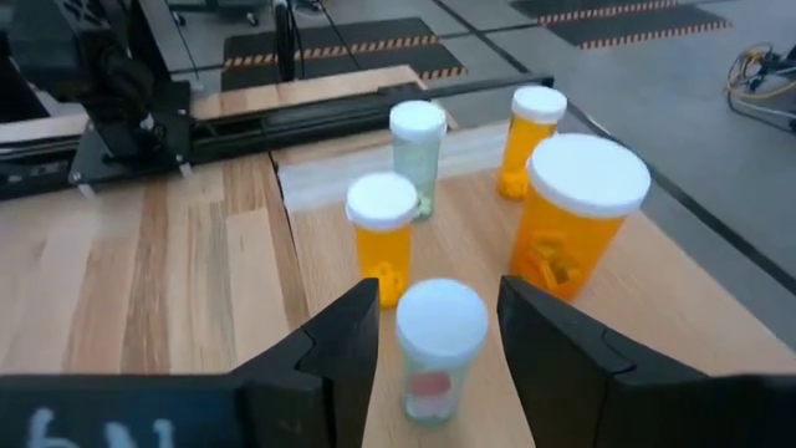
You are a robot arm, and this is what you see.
Is the tool tip left of the small orange bottle @ (382, 243)? Yes or no? no
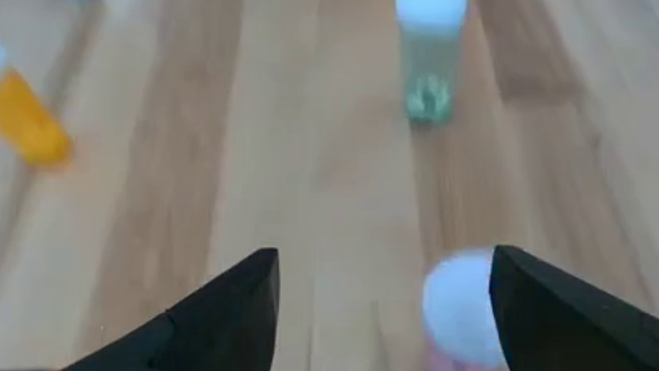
Is the tool tip left of the small medicine bottle @ (464, 322)? Yes or no? yes
